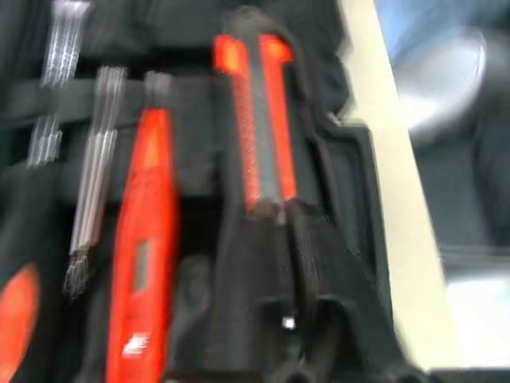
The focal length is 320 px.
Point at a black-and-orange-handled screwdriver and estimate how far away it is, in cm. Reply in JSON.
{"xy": [147, 227], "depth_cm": 10.6}
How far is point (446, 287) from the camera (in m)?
0.13
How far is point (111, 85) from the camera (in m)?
0.13
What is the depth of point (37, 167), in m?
0.11
